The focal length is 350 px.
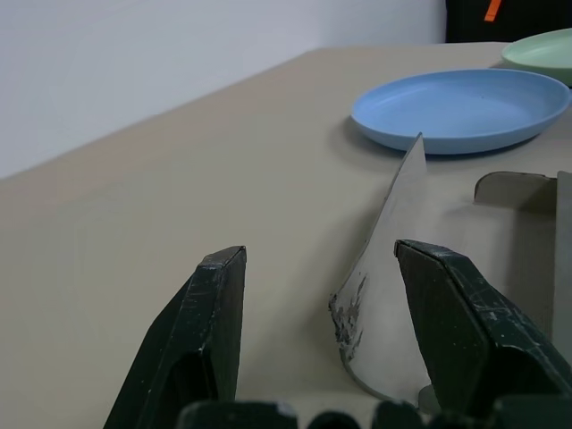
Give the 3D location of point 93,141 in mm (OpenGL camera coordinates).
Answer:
(-303, 116, -549)

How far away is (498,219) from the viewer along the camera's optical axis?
22.6 centimetres

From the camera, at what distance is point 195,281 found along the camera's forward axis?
7.4cm

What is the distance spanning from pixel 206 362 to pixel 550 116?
1.113 ft

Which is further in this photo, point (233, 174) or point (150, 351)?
point (233, 174)

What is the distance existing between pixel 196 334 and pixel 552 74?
0.46 m

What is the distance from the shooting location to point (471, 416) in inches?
2.56

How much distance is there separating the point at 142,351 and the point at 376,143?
33.6 cm

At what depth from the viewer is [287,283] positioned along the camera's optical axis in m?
0.22

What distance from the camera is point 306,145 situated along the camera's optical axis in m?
0.39

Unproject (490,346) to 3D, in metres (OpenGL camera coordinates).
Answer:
(0.036, -0.023, -0.061)

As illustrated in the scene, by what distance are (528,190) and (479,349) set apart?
20.2cm

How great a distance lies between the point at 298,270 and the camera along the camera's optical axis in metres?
0.22

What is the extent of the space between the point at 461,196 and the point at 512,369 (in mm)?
213

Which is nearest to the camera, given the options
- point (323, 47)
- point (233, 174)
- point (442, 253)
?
point (442, 253)

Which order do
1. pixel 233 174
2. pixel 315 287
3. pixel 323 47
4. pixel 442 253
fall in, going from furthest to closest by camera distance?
1. pixel 323 47
2. pixel 233 174
3. pixel 315 287
4. pixel 442 253

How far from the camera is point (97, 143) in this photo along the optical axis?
1.772 ft

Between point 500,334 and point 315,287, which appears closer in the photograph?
point 500,334

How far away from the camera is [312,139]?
395 millimetres

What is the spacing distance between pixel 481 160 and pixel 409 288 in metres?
0.24

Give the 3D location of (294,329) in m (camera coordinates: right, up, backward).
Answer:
(0.004, -0.059, -0.182)

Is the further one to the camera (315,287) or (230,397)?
(315,287)

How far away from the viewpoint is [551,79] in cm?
33.4
